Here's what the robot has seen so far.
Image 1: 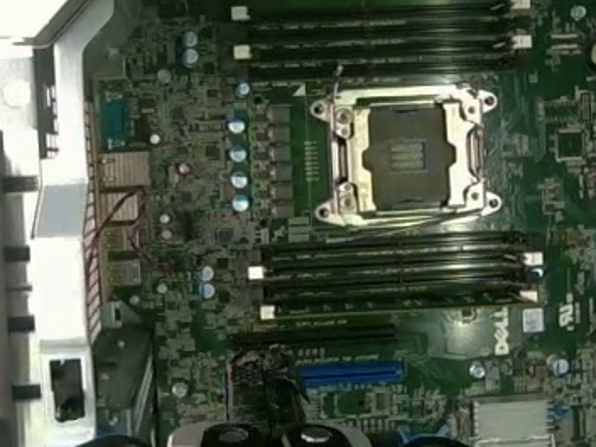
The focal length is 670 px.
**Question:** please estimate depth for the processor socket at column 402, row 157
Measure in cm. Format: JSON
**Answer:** {"answer_cm": 36.5}

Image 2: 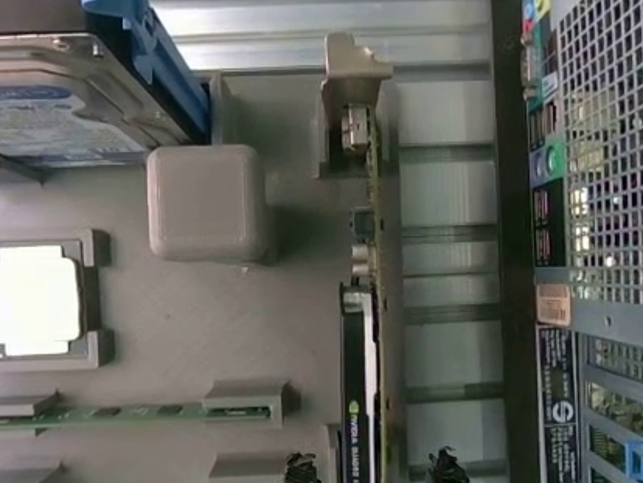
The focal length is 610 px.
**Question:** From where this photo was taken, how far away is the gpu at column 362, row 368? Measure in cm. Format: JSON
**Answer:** {"answer_cm": 21.9}

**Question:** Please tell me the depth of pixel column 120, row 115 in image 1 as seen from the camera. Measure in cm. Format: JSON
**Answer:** {"answer_cm": 34.0}

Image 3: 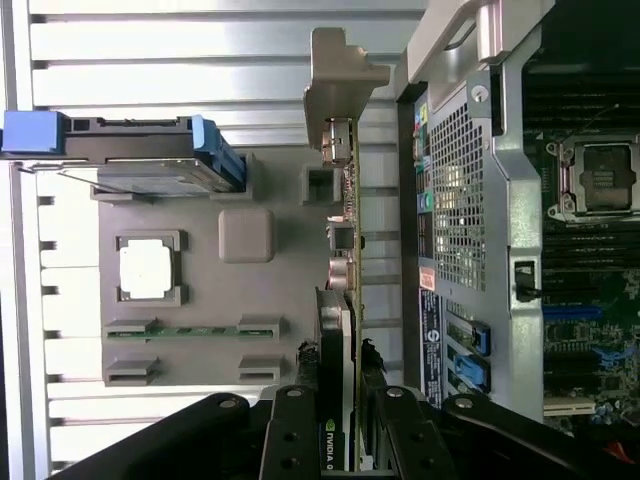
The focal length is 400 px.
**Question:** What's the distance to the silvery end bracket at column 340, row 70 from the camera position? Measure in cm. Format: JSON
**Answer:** {"answer_cm": 12.0}

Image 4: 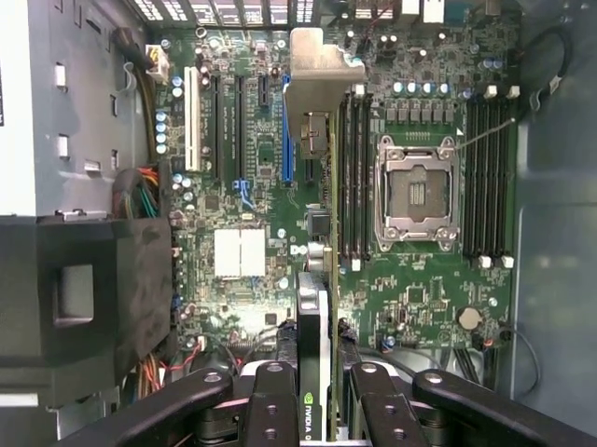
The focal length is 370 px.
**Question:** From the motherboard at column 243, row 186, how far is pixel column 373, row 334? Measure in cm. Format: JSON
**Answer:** {"answer_cm": 17.8}

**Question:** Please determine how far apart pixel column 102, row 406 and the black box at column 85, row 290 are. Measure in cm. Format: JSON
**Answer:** {"answer_cm": 9.7}

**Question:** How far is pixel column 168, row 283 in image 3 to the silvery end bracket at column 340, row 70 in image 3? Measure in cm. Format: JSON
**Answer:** {"answer_cm": 26.4}

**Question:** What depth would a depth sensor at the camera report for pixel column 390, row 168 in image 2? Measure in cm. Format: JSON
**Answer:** {"answer_cm": 30.3}

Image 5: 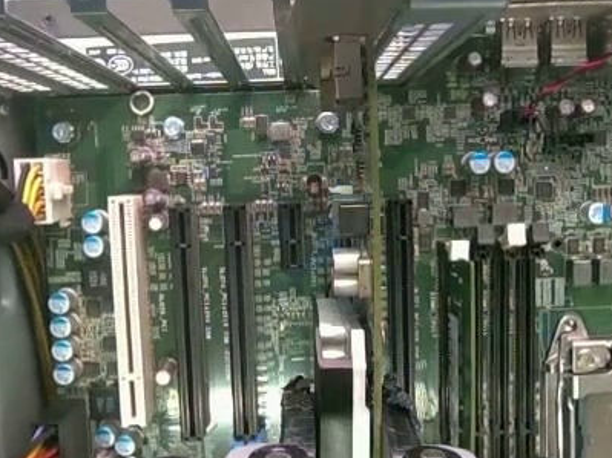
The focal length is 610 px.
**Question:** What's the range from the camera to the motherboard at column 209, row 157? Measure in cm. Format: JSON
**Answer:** {"answer_cm": 23.0}

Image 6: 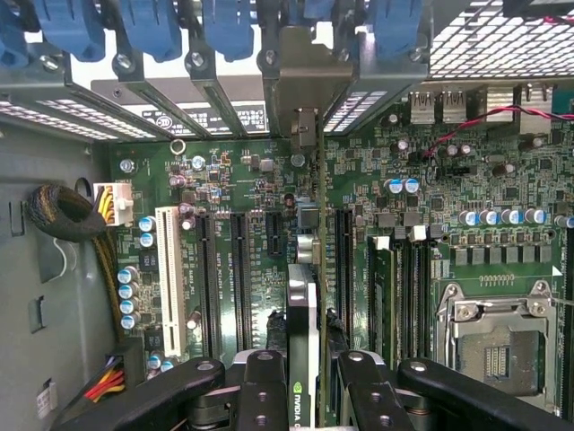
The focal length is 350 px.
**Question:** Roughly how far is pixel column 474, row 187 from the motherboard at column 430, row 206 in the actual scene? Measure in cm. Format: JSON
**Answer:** {"answer_cm": 3.0}

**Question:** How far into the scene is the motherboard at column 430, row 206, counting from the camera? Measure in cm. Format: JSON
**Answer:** {"answer_cm": 21.3}

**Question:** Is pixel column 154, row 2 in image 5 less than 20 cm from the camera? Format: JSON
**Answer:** {"answer": true}

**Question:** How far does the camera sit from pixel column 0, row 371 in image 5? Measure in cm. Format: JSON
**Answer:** {"answer_cm": 21.1}

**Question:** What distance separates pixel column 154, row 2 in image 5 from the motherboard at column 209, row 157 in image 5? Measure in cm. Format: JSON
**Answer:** {"answer_cm": 10.8}

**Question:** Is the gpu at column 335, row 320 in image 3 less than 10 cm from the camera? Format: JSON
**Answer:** {"answer": false}

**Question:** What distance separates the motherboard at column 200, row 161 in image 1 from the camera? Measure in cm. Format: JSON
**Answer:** {"answer_cm": 35.3}

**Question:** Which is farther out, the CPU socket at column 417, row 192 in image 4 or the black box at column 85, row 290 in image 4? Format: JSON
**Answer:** {"answer": "CPU socket"}

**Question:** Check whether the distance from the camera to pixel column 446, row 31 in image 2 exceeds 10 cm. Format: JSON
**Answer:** {"answer": true}

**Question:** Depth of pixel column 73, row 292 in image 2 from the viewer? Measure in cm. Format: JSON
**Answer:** {"answer_cm": 28.1}

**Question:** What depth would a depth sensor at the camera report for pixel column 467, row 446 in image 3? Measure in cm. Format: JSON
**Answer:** {"answer_cm": 9.6}

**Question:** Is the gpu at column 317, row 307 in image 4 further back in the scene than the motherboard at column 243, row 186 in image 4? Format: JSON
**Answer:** {"answer": false}

